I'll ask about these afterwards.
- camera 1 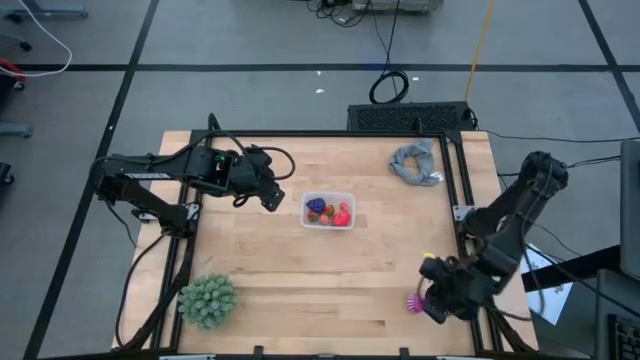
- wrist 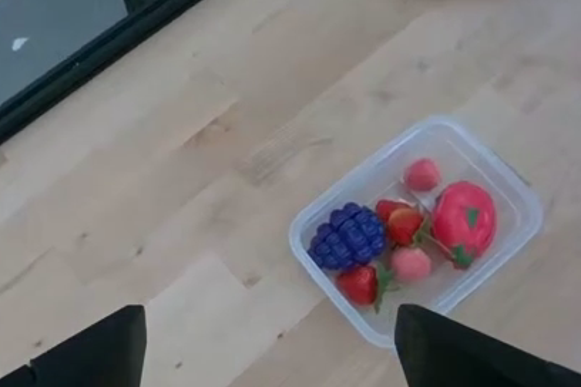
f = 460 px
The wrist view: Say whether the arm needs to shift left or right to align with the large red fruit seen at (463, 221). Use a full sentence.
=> In the photo, the large red fruit seen at (463, 221) is found to the right of the gripper.
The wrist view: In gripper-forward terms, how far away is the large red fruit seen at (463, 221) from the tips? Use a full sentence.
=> The approach depth from the fingertips to the large red fruit seen at (463, 221) is about 0.237 m.
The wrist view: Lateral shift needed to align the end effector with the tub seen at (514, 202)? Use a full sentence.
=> To be in line with the tub seen at (514, 202), the fingertips should slide 0.220 m right.
